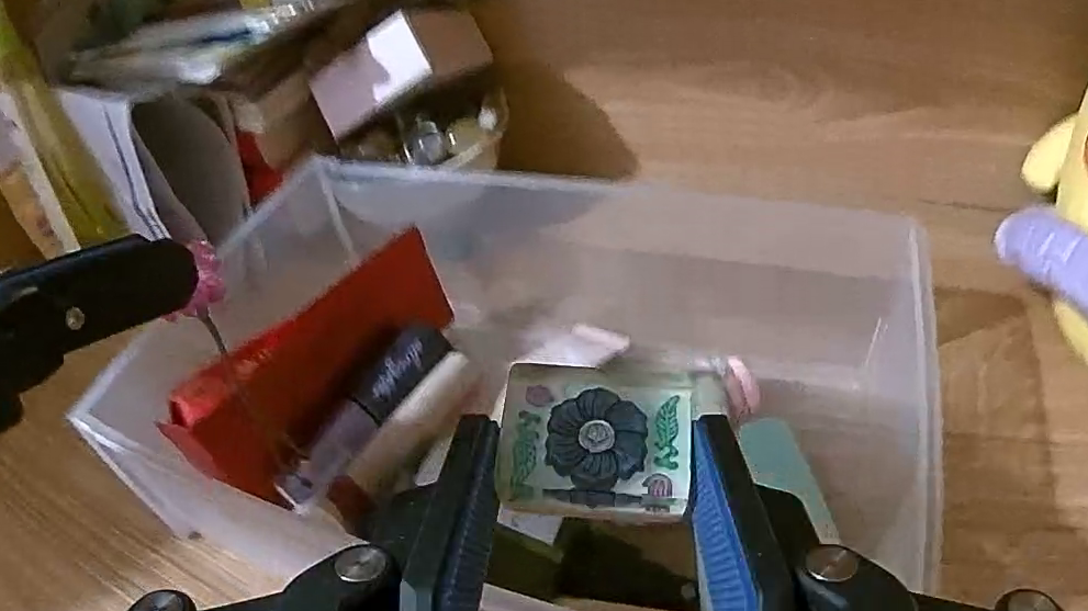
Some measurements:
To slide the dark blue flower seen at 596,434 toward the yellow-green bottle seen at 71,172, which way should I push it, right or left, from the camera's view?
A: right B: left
B: left
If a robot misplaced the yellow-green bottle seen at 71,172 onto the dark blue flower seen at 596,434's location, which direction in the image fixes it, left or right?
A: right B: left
B: left
